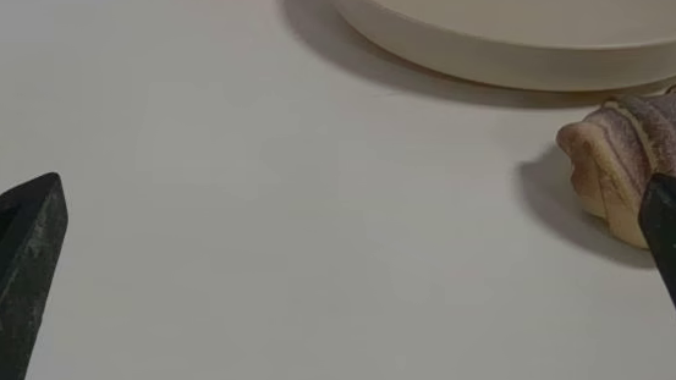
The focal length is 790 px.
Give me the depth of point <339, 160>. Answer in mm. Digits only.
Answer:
303
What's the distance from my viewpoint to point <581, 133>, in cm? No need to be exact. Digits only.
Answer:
26
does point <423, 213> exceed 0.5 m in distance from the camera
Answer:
nope
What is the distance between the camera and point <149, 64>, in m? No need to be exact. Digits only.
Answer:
0.36
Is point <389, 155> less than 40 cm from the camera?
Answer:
yep
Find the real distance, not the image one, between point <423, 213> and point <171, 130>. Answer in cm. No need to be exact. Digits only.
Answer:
11
